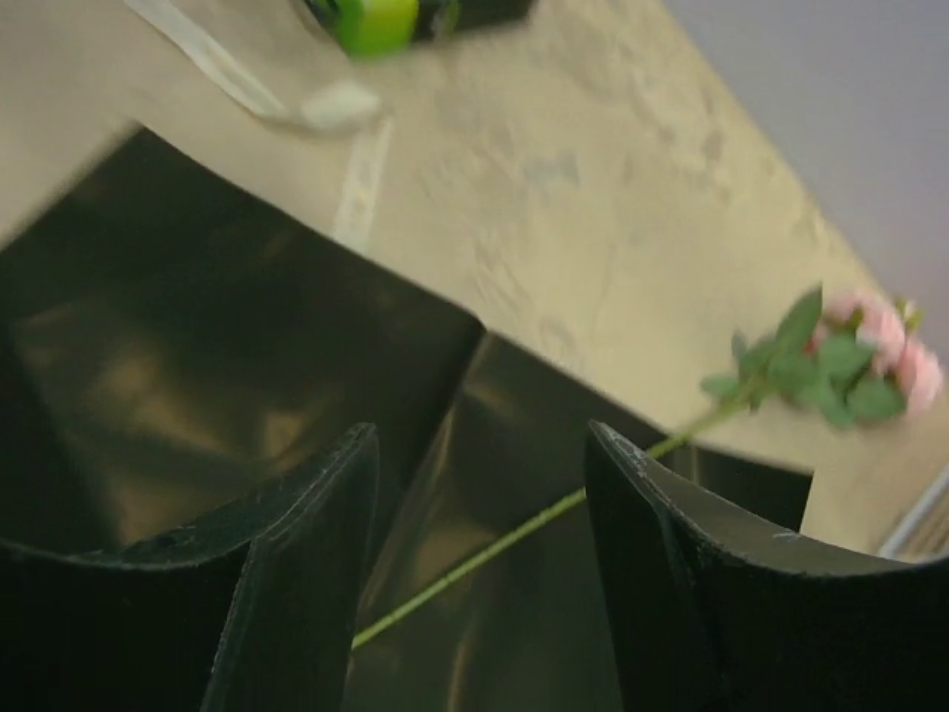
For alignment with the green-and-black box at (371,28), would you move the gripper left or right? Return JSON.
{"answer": "left"}

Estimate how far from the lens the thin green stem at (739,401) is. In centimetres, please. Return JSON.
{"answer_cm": 47.1}

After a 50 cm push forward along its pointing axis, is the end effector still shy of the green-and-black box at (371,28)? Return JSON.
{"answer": false}

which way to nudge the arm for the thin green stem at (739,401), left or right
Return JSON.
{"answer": "right"}

